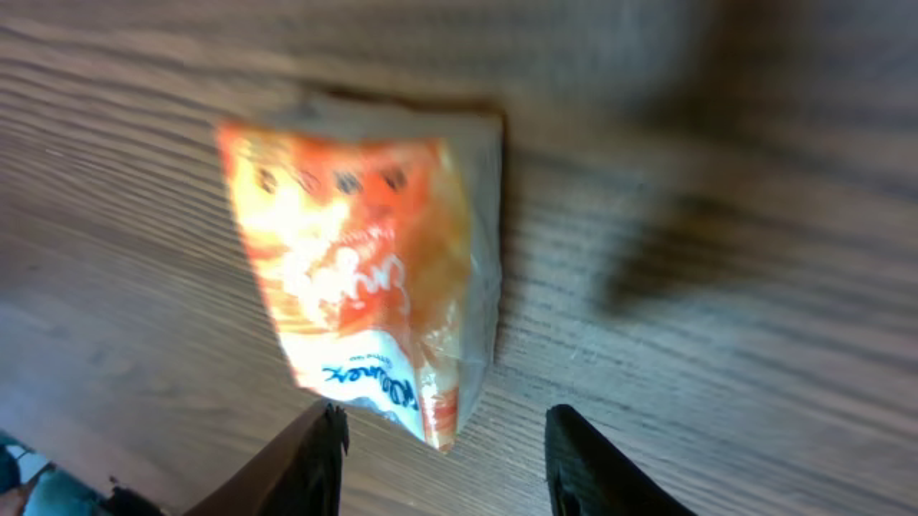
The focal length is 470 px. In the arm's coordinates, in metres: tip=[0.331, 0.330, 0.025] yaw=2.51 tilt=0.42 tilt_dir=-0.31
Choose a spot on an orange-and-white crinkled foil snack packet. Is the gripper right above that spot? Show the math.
Orange-and-white crinkled foil snack packet: pixel (365, 179)
Where the gripper would land: (474, 387)
Error right in the image ≈ -0.019 m
Error up in the image ≈ 0.048 m
Image right, in the arm's axes = (cos(yaw), sin(yaw)) = (cos(2.51), sin(2.51)) = (-0.807, 0.590)
Image up, in the arm's axes = (-sin(yaw), cos(yaw)) = (-0.590, -0.807)
Move = error right × image right + error up × image up = -0.019 × (-0.807, 0.590) + 0.048 × (-0.590, -0.807) = (-0.013, -0.050) m
Goal = tip + move = (0.331, 0.330) + (-0.013, -0.050) = (0.318, 0.280) m
Length of the move = √((-0.013)² + (-0.050)²) = 0.052 m
Lined up (within 0.02 m)? 0.052 ≥ 0.02, so no
